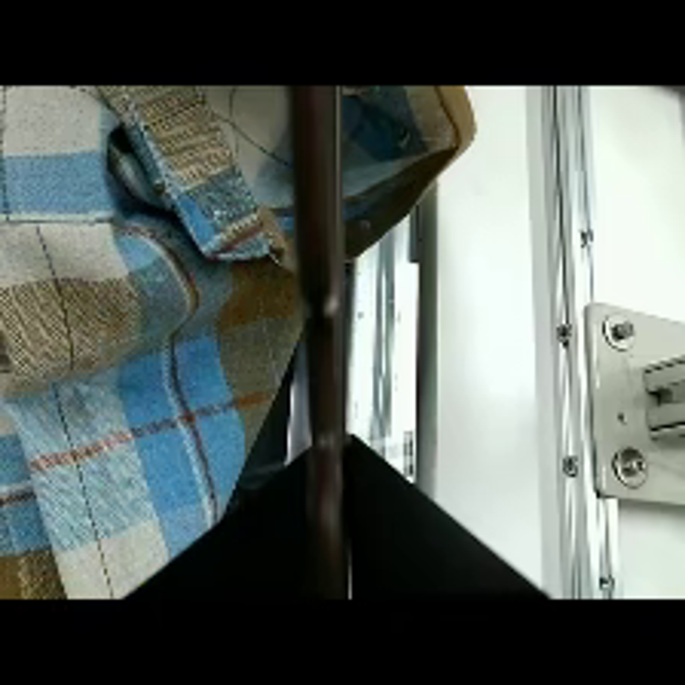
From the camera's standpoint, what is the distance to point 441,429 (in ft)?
1.13

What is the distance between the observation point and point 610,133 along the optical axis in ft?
1.45

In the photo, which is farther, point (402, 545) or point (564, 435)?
point (564, 435)

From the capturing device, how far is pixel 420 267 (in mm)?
365

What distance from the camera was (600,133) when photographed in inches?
17.31

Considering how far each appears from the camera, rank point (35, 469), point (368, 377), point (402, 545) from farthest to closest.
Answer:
point (368, 377) → point (35, 469) → point (402, 545)

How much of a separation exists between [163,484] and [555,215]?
0.887 feet

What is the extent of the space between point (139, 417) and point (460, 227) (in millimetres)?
208

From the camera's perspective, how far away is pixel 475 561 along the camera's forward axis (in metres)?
0.11

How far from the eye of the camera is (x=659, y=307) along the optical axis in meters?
0.42

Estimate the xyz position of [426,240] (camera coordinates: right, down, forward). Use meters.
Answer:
(0.054, -0.058, 0.371)

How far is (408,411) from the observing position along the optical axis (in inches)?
13.41

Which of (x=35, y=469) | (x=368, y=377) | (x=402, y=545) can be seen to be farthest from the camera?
(x=368, y=377)

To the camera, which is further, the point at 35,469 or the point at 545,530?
the point at 545,530

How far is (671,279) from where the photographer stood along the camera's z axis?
43.2cm

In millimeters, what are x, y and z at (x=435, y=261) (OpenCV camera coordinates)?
(58, -47, 370)

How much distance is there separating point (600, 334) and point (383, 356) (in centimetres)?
11.9

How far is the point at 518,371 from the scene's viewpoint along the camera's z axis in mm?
372

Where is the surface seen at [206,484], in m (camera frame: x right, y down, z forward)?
(-0.039, 0.045, 0.253)

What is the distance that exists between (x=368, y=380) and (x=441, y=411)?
0.04 metres

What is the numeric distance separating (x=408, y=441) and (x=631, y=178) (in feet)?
0.76

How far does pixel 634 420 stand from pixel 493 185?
14.3 cm
